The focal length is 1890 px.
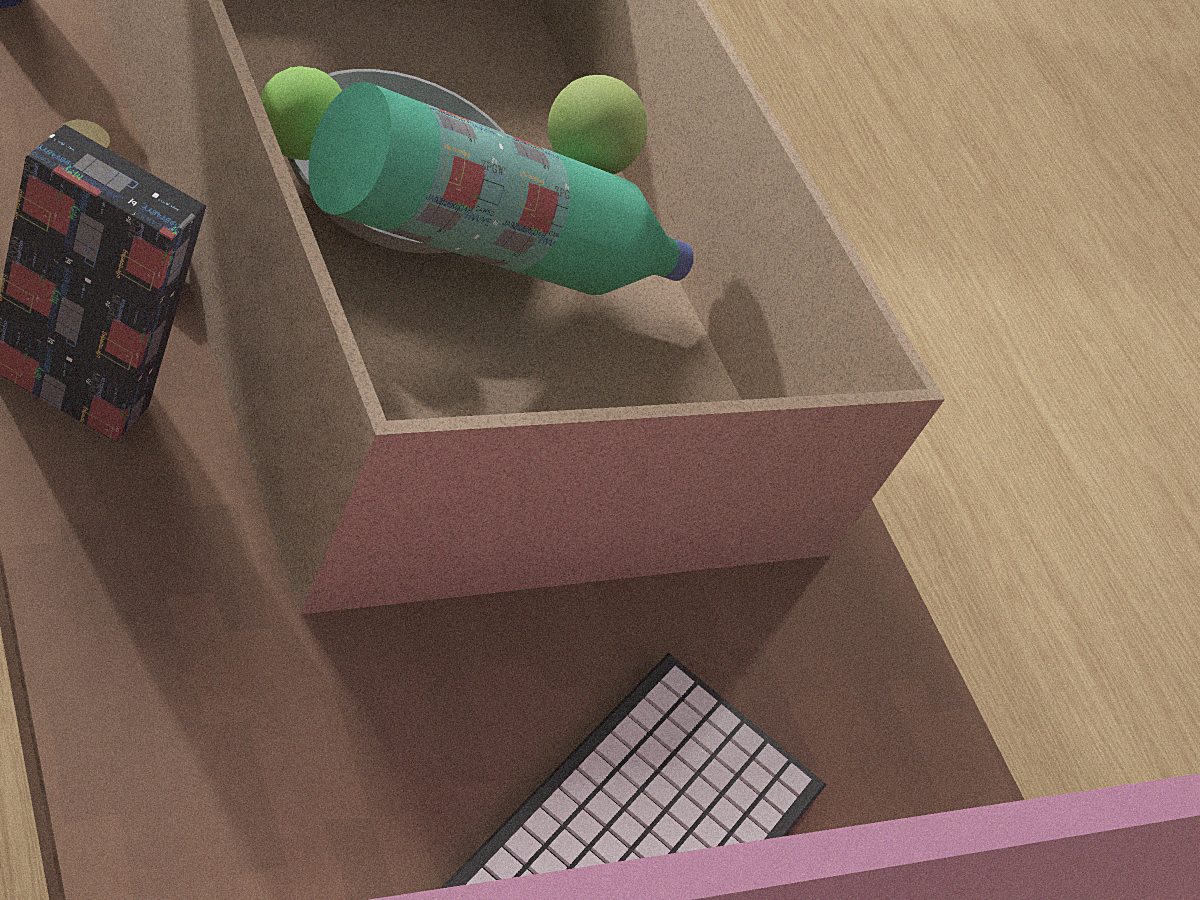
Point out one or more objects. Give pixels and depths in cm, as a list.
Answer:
- bottle [485,194]: 124.5 cm

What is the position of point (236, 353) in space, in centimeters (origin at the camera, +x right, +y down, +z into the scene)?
(-23.4, -6.2, 121.6)

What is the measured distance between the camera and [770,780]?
3.840ft

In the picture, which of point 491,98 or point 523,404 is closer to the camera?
point 523,404

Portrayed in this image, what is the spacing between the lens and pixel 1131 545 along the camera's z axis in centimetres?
256.7

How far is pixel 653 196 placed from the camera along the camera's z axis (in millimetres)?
1503

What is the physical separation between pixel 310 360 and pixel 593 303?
364mm

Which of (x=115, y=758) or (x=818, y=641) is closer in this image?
(x=115, y=758)

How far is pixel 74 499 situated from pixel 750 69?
203.7cm

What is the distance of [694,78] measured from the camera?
1442 millimetres

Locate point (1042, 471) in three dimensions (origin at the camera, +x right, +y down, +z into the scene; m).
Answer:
(0.609, 0.030, 2.602)

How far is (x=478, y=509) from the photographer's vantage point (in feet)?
3.69

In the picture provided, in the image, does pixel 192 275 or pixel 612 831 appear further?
pixel 192 275

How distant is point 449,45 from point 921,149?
1593 millimetres

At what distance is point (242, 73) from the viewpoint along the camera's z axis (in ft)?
3.89

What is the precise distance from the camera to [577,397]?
1.35m

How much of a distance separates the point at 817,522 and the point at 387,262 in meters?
0.36

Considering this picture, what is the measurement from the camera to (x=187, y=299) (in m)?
1.28
